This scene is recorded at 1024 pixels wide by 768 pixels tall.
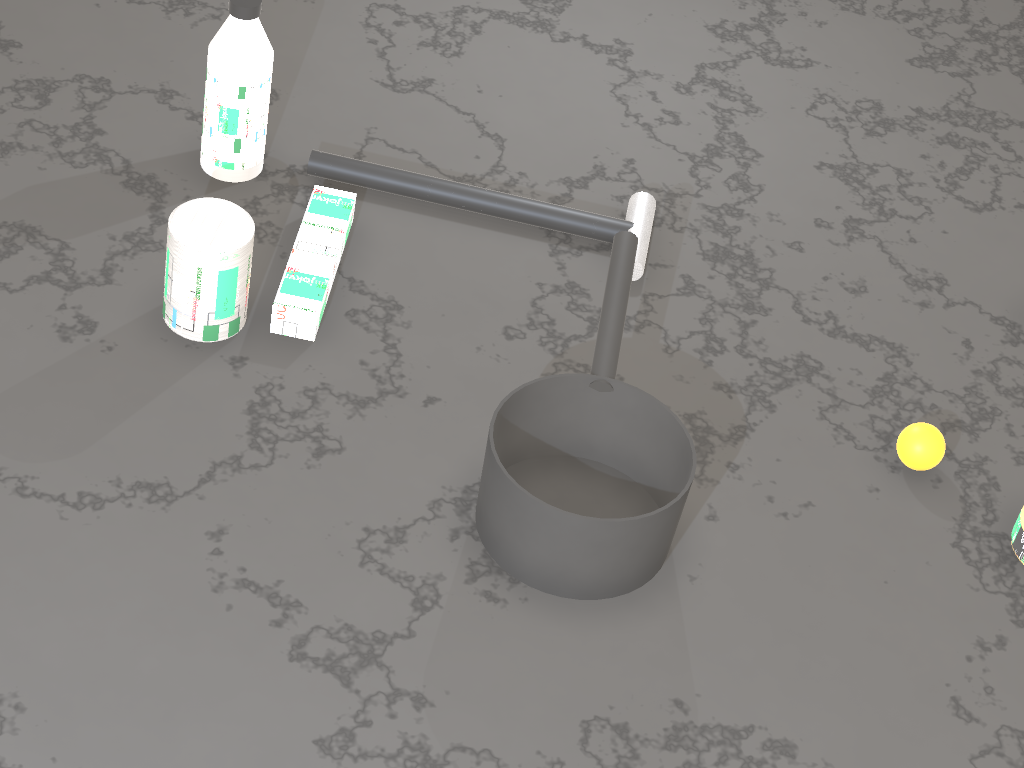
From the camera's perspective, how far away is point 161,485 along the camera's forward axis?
5.718 ft

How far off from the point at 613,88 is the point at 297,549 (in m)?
0.769

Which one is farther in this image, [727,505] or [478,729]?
[727,505]

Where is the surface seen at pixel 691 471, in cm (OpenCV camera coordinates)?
(14.4, 7.0, 171.5)

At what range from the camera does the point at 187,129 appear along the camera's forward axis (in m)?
2.102

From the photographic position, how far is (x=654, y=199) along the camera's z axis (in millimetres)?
2102

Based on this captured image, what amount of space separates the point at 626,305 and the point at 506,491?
9.47 inches

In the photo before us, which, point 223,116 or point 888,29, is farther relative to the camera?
point 888,29

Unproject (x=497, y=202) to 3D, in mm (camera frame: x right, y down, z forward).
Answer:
(-14, -175, 2057)

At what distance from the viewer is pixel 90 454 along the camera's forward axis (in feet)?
5.761

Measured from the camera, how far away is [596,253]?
2.059 meters

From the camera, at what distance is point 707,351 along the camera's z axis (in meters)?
1.977

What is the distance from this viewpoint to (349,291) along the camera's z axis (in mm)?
1960

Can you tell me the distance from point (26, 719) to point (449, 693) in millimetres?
315

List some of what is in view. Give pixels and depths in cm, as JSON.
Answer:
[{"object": "pot", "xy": [585, 470], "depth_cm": 182.8}, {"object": "hammer", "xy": [492, 201], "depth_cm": 205.7}]

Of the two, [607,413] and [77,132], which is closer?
[607,413]

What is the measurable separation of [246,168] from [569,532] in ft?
1.900

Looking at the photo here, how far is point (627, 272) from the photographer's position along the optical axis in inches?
73.13
